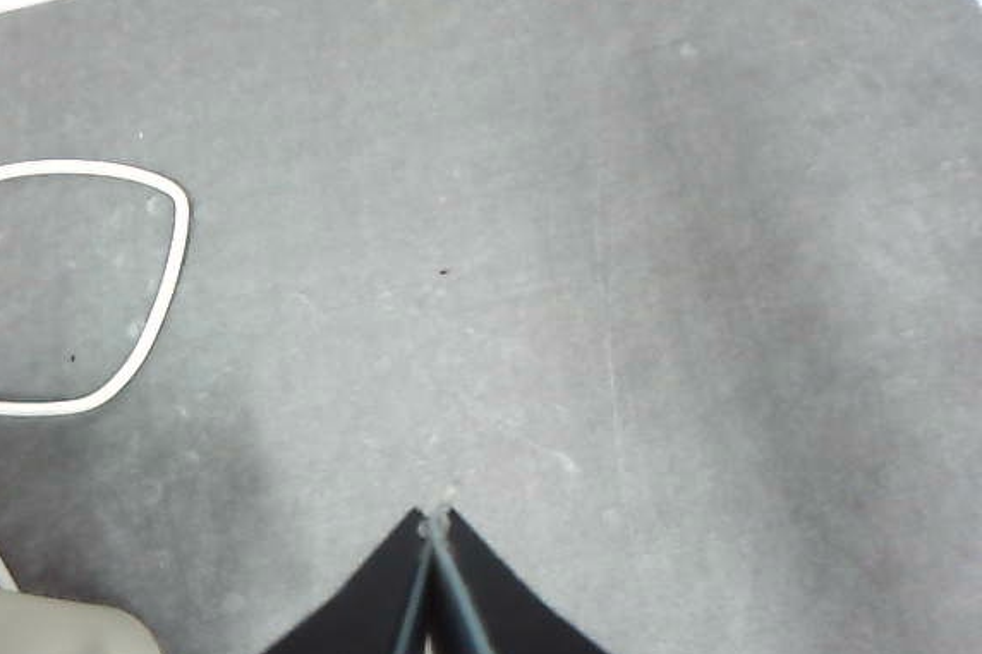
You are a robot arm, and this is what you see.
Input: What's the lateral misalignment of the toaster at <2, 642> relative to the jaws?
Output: 14.6 cm to the left
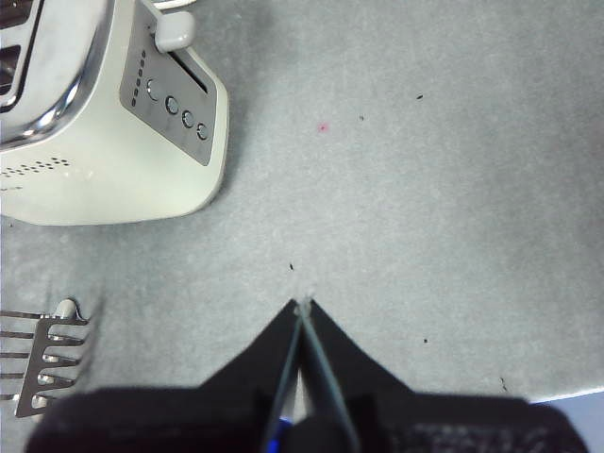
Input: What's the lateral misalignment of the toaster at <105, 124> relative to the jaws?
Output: 12.8 cm to the left
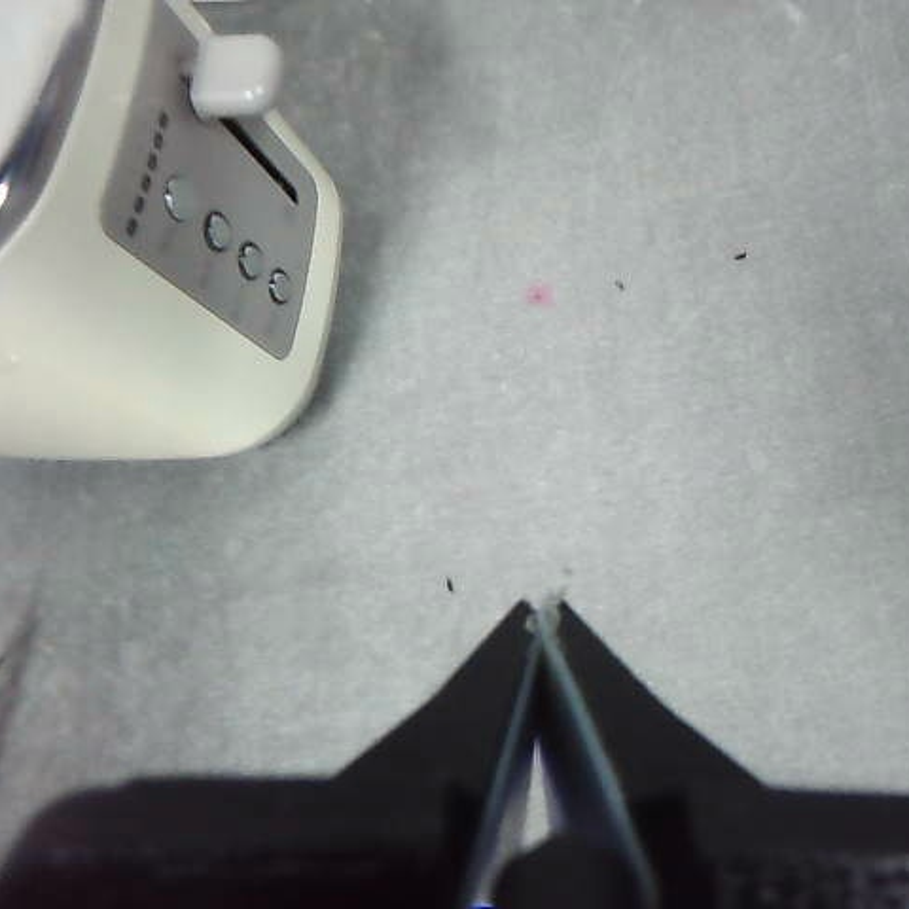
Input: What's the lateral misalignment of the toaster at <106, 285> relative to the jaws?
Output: 13.4 cm to the left
